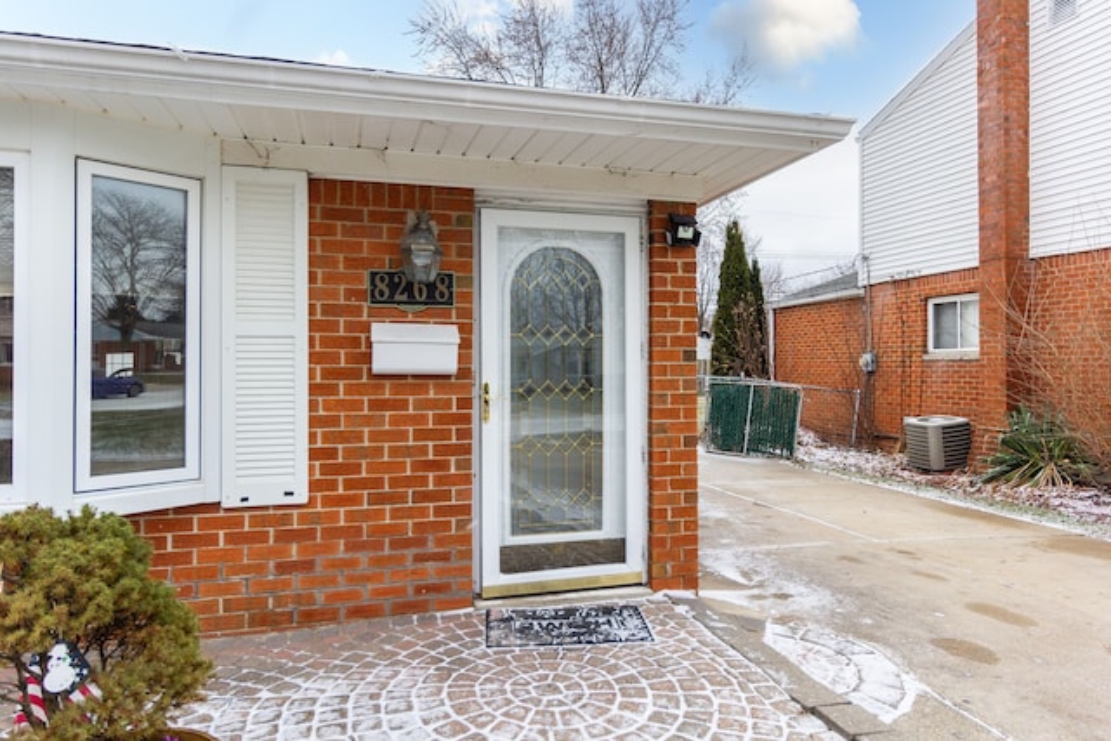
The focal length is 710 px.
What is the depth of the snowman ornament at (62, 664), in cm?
186.7
